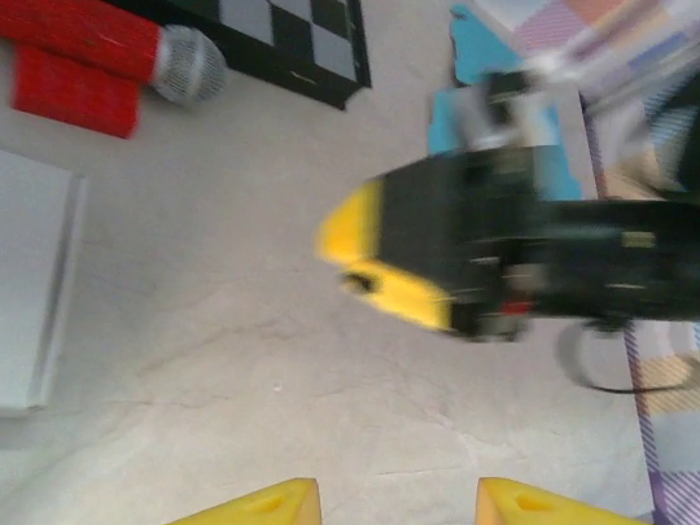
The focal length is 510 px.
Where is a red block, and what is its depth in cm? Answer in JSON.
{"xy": [60, 90], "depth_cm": 29.2}
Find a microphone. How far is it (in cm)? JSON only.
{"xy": [175, 58], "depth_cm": 32.1}
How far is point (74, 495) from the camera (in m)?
0.271
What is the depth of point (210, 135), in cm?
37.5
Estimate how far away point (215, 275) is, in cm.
35.3
